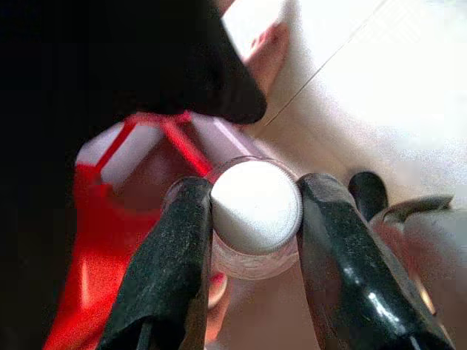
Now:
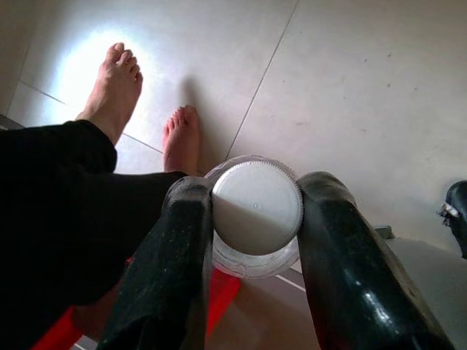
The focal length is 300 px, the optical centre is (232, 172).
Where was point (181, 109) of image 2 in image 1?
[275, 25]
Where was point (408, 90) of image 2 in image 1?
out of view
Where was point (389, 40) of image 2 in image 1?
out of view
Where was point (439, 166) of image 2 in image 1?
out of view
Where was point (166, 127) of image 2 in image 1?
[254, 39]
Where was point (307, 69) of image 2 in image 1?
[427, 16]
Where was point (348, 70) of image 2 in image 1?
out of view
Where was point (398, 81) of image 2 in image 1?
out of view
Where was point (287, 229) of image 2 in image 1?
moved
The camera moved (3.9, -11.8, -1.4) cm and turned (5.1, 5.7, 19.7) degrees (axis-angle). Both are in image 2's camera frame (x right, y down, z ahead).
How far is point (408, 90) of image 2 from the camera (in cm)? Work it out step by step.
Match in image 1: out of view, so can't triangulate
Depth by eye: about 57.3 cm
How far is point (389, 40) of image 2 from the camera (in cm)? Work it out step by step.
Match in image 1: out of view, so can't triangulate
Depth by eye: about 57.3 cm
